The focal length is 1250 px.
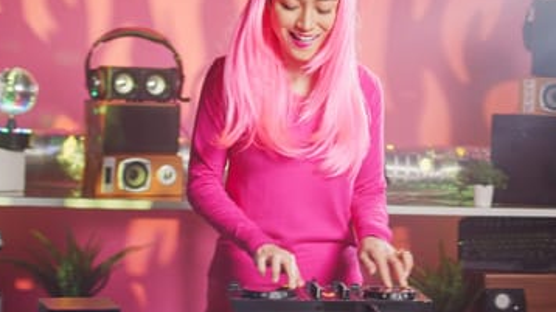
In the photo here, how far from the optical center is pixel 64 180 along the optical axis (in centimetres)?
440

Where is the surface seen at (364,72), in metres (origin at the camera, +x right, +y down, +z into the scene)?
(0.23, -0.23, 3.36)

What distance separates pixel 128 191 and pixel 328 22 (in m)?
1.11

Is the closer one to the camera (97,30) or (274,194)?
(274,194)

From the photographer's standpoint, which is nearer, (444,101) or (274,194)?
(274,194)

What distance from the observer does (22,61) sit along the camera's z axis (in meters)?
4.55

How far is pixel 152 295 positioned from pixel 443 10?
5.00 ft

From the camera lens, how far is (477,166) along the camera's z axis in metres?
4.25

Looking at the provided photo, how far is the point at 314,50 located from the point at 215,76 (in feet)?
0.87

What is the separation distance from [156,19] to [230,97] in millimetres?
1463

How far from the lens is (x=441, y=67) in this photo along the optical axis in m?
4.73

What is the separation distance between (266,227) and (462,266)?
128 centimetres

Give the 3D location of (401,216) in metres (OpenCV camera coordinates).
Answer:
(0.47, 0.23, 4.74)

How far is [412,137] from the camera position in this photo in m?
4.72

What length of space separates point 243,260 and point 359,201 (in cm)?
33

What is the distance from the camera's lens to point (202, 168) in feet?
10.4

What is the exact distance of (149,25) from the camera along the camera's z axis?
15.0 feet

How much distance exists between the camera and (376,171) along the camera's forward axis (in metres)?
3.28

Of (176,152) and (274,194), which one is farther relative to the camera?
(176,152)

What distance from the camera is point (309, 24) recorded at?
3.19m

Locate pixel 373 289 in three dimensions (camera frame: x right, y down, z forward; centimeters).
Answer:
(20, 28, 265)
